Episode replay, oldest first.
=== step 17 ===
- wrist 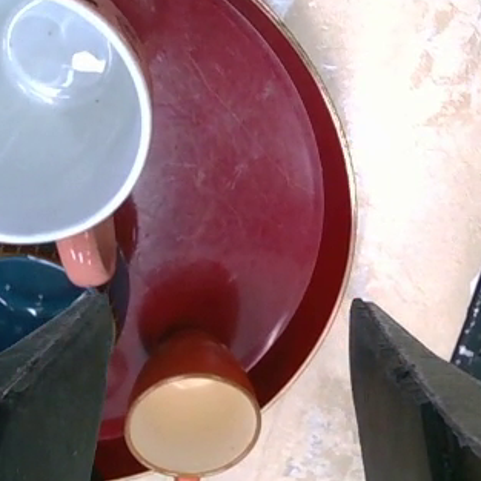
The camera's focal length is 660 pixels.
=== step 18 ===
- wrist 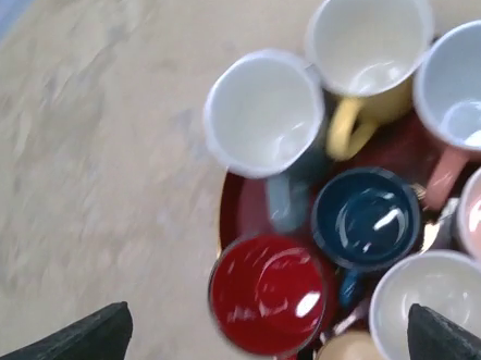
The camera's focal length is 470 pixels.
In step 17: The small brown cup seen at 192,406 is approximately 7 cm in width.
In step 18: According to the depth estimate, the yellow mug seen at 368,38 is 32 cm from the camera.
